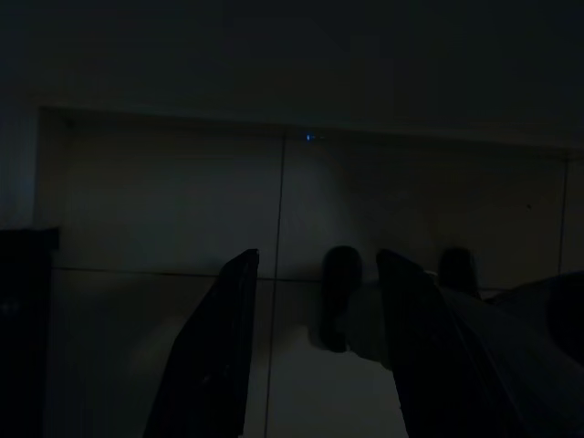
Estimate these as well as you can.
Roughly how far is the spot at pixel (227,246) from the spot at pixel (296,384) in the actual scene?
A: 0.265 meters
B: 0.079 meters
C: 0.145 meters
A
How far back from the lens is the spot at pixel (227,246)?
A: 1.535 meters
B: 2.405 meters
C: 0.979 meters
D: 0.625 meters
D
Determine whether the spot at pixel (130,279) is positioned at a distance of less than 1.3 meters from the camera.
A: No
B: Yes
B
Between the spot at pixel (58,209) and the spot at pixel (153,274), how far is it?
A: 0.117 meters
B: 0.286 meters
C: 0.183 meters
C
Less than 1 meter from the camera: is that where the spot at pixel (306,255) is?
A: Yes
B: No
A
Distance of the spot at pixel (285,258) from camera < 0.3 meters?
A: Yes
B: No
B
Depth estimate for the spot at pixel (153,274), please.
A: 0.620 meters
B: 0.895 meters
C: 0.297 meters
D: 0.429 meters
A
